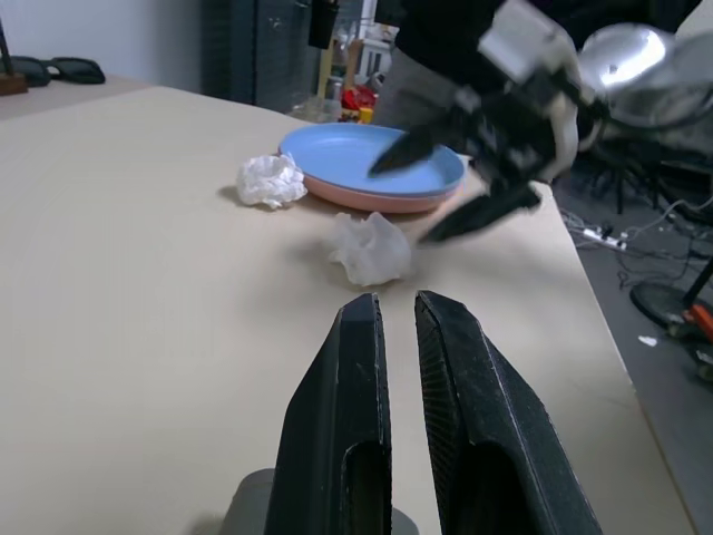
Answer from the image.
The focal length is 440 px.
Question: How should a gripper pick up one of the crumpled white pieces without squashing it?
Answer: Pinch it lightly and lift slowly.

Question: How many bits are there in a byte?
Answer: Eight bits

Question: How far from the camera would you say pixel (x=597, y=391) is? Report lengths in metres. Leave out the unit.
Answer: 0.255

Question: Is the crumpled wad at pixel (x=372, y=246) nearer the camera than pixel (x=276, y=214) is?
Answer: Yes.

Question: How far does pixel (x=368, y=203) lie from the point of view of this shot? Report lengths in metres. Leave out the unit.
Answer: 0.395

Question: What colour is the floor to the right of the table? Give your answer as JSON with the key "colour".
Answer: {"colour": "grey"}

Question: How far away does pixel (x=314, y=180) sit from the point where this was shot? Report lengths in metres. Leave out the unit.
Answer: 0.390

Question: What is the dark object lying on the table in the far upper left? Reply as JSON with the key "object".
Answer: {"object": "sunglasses"}

